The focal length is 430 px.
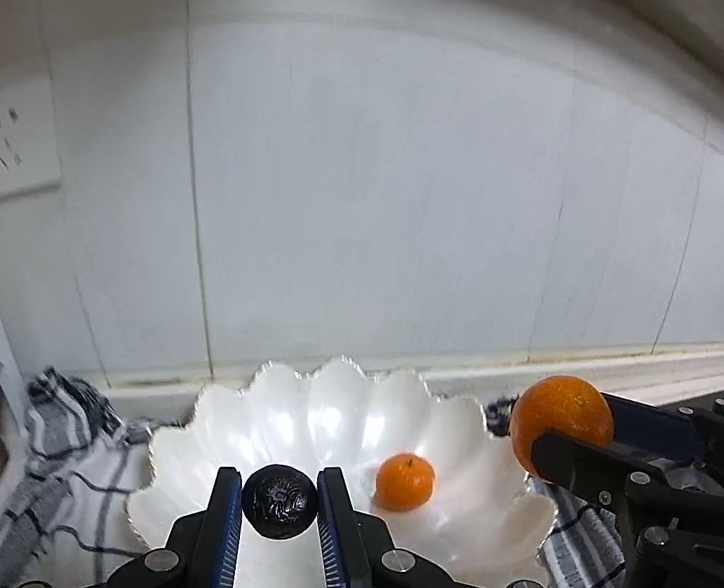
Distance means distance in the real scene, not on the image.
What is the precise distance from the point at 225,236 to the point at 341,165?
0.351ft

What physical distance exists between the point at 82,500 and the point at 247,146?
309 millimetres

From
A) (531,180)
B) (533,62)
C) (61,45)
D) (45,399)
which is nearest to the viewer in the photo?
(61,45)

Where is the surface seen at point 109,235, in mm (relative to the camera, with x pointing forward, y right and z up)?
(300, -196, 54)

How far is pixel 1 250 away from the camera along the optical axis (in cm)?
27.1

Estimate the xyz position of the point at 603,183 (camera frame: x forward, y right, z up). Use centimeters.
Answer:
(39.3, 25.6, 12.4)

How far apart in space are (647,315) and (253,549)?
1.794ft

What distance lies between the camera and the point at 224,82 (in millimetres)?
280

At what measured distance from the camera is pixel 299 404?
0.360 metres

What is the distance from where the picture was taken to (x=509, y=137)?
0.351 meters

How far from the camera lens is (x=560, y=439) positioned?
0.439 feet

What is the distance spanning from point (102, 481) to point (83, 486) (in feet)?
0.067

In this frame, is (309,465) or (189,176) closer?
(189,176)

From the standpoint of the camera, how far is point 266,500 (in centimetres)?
10.4

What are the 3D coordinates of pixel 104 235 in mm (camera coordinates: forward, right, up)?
(298, -201, 54)

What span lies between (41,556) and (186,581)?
0.274 metres

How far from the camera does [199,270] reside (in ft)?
1.097

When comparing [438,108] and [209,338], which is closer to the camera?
[438,108]

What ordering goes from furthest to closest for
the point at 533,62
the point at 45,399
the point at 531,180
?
the point at 531,180 > the point at 533,62 > the point at 45,399

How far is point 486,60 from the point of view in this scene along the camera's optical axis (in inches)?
12.53

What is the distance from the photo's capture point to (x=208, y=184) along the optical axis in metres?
0.308

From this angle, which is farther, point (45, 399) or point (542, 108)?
point (542, 108)

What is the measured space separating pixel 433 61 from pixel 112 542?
45.1 cm
